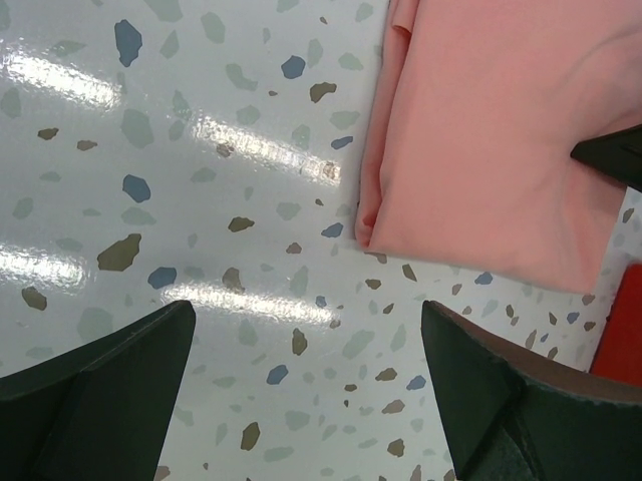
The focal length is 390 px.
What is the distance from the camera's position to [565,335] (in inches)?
15.23

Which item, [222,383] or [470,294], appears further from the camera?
[470,294]

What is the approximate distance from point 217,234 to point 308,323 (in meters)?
0.09

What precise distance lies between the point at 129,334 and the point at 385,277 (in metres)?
0.20

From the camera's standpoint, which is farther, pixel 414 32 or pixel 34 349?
pixel 414 32

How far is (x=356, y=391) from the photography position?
291 millimetres

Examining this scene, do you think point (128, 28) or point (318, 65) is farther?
point (318, 65)

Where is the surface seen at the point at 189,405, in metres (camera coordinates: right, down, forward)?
(-0.086, 0.100, 0.240)

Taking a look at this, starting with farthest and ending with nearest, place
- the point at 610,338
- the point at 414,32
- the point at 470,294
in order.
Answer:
the point at 610,338, the point at 470,294, the point at 414,32

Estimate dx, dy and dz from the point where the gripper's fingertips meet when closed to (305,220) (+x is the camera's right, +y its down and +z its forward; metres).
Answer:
(-0.006, -0.039, 0.104)

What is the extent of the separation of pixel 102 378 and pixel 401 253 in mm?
203

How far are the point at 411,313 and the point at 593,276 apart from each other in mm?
178

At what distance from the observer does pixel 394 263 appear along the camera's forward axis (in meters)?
0.29

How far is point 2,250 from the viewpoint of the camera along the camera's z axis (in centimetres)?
18.9

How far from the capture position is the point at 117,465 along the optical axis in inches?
3.66

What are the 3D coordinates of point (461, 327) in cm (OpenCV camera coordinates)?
(3.9, 2.4, 11.2)

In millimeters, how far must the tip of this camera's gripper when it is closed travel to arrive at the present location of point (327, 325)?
128

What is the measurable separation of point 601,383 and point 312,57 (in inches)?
8.76

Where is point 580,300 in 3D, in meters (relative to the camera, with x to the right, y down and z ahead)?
(0.253, 0.056, 0.387)

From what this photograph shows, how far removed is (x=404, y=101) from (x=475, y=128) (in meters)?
0.07

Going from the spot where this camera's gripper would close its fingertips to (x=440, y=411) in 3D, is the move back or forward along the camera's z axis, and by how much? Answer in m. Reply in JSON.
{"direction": "back", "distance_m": 0.023}

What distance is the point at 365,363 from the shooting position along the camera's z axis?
29.1cm

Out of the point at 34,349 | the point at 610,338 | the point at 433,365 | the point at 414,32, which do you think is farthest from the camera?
the point at 610,338

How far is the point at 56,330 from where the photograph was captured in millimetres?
204

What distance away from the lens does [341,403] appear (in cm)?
28.7

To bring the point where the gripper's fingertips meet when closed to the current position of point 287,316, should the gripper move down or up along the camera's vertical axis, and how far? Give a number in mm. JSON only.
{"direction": "down", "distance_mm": 23}

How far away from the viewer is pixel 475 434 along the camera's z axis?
0.10 meters
